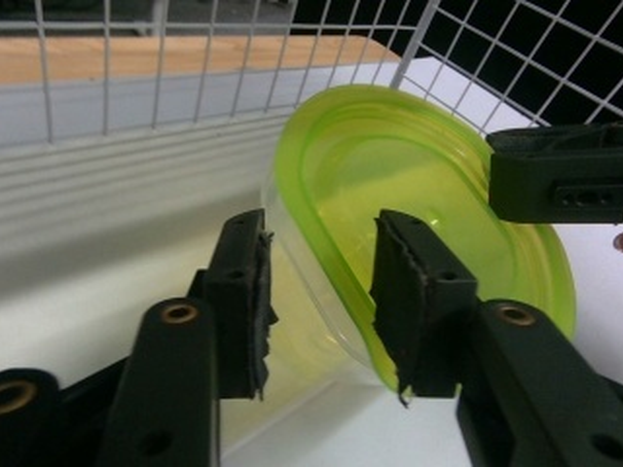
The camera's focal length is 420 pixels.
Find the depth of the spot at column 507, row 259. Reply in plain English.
The estimated depth of the spot at column 507, row 259 from the camera is 0.162 m.
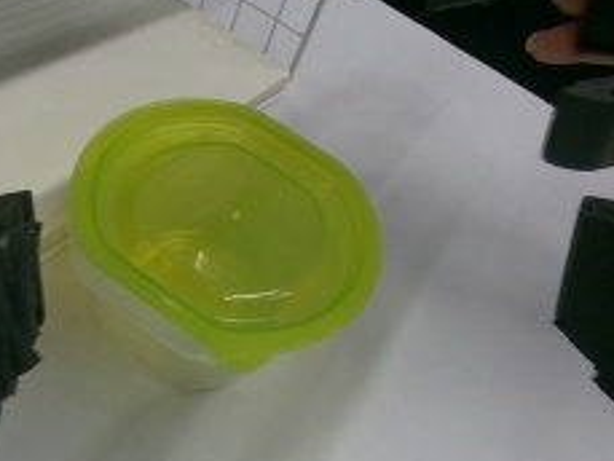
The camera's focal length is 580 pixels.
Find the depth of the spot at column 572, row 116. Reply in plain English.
The estimated depth of the spot at column 572, row 116 from the camera is 0.150 m.
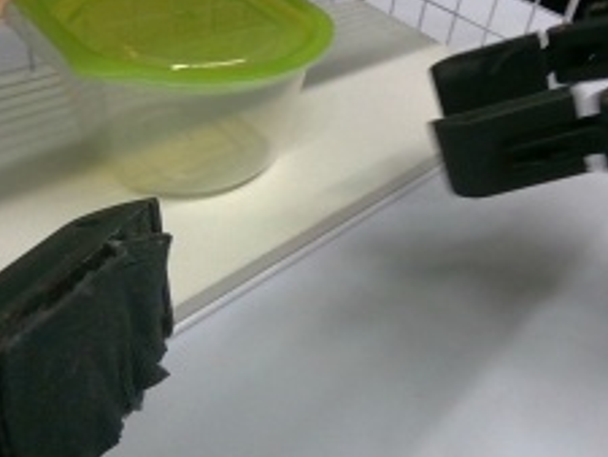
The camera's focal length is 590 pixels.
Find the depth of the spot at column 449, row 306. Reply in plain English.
The estimated depth of the spot at column 449, row 306 from the camera is 0.232 m.
